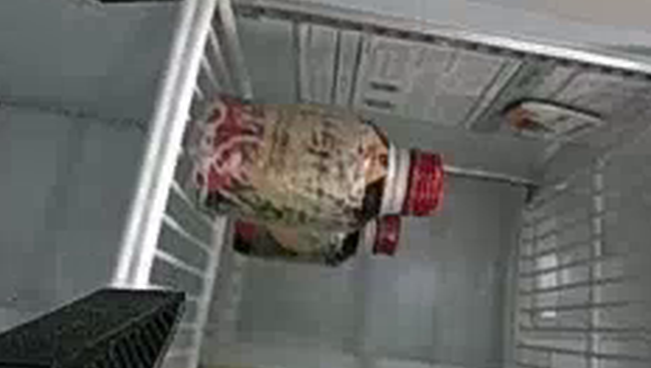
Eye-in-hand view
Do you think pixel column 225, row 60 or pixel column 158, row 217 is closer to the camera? pixel column 158, row 217
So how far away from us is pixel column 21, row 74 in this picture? 54.4 centimeters
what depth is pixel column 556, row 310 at 50.2 centimeters
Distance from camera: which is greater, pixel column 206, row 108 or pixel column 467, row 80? pixel column 467, row 80
